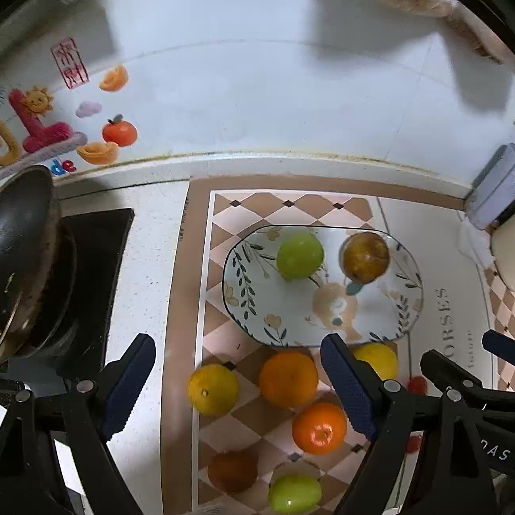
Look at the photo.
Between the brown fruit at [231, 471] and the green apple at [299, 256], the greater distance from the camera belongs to the green apple.
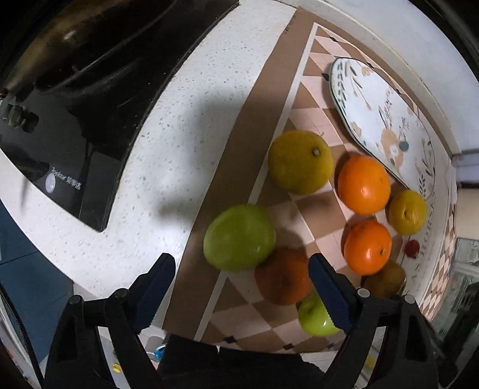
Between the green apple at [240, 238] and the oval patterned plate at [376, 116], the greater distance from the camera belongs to the oval patterned plate.
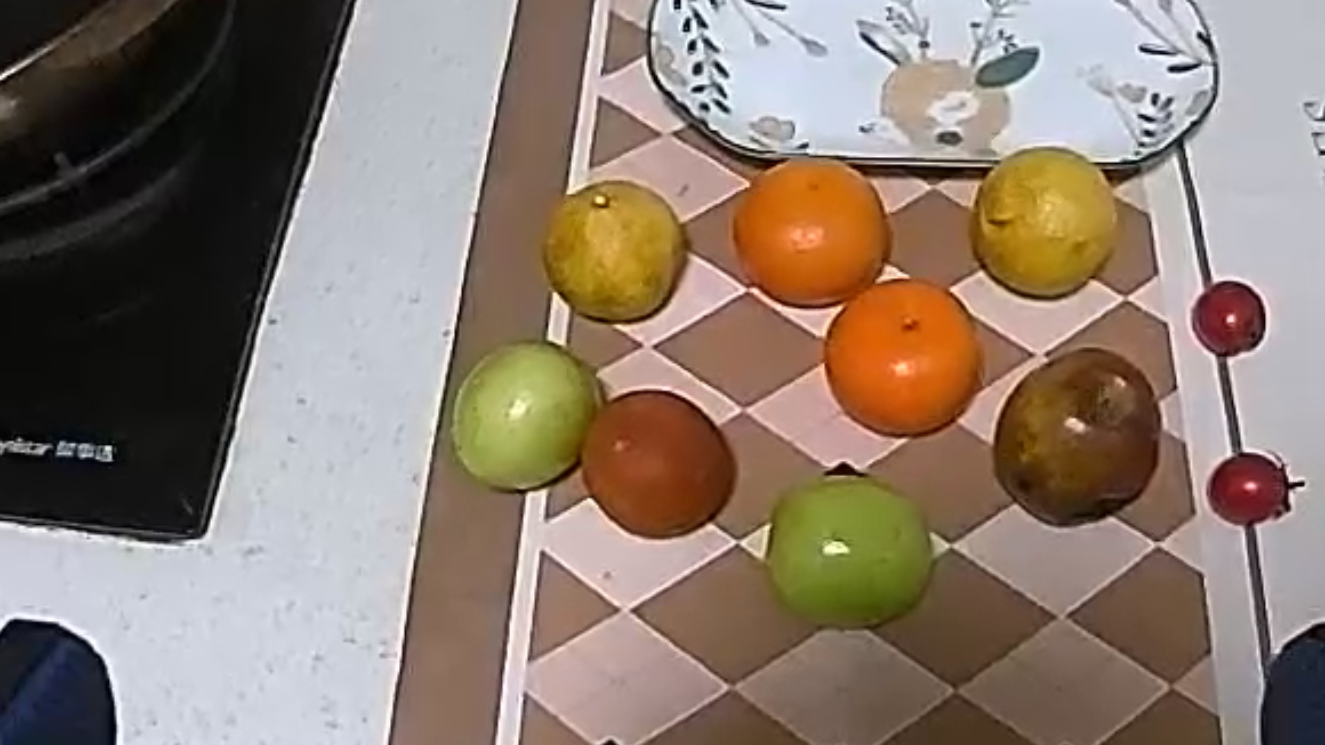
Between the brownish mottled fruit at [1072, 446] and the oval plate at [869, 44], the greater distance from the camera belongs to the oval plate.
